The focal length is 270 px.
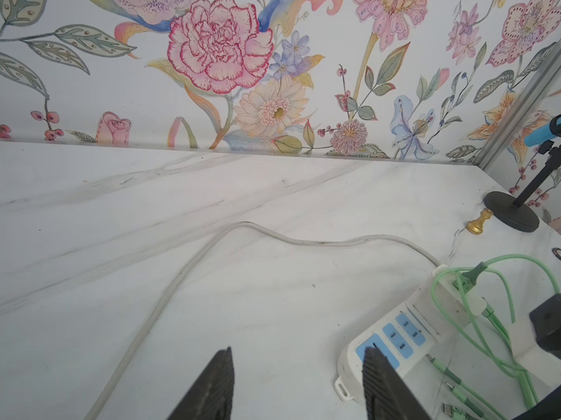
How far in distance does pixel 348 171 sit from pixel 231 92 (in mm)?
258

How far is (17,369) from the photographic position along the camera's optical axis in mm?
226

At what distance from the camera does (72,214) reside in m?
0.338

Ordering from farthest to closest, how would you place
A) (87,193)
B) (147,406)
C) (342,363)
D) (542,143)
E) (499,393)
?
(542,143)
(87,193)
(499,393)
(342,363)
(147,406)

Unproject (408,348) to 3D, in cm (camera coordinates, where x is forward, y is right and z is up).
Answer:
(26.8, 13.1, -13.2)

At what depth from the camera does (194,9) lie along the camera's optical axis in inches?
15.58

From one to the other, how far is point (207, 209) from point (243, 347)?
0.185m

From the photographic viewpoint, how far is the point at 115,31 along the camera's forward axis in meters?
0.390

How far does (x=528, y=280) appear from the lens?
1.390ft

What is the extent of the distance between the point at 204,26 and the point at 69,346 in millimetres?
401

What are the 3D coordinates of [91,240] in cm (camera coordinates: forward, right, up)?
(31.7, -20.6, -3.2)

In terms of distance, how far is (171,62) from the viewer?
428 mm

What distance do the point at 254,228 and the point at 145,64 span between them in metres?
0.282

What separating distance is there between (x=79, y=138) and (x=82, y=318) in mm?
316

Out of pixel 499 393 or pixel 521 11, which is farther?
pixel 521 11

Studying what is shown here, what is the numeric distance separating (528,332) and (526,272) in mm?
378

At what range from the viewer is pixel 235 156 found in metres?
0.495

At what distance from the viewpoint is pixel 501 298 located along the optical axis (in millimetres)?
384

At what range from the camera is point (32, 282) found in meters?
0.275

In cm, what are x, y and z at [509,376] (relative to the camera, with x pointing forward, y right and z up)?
(29.5, 26.5, -18.0)

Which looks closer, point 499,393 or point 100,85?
point 499,393

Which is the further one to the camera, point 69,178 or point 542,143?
point 542,143

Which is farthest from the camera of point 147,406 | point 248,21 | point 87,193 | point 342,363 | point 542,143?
point 542,143
